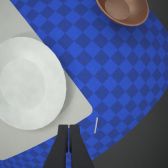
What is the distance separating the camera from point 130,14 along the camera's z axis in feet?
0.643

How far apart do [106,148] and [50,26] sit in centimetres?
30.8

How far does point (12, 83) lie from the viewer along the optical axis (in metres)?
0.204

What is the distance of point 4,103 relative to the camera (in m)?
0.207

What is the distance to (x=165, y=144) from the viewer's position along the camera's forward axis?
1.263 m

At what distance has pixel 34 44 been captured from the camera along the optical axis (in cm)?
18.4

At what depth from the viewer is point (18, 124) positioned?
0.209 metres

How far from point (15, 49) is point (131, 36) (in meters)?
0.237

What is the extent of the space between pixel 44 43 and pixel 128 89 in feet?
0.641

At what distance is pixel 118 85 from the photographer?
0.225 m

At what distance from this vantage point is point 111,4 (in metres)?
0.191

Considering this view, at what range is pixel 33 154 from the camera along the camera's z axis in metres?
0.245

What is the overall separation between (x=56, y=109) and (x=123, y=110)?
0.466 feet

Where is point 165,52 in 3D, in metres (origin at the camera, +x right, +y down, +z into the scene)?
(0.201, -0.074, 0.220)

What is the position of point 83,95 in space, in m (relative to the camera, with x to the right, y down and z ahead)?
(-0.002, 0.023, 0.223)

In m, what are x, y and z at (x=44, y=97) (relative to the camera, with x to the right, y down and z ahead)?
(-0.079, 0.026, 0.213)
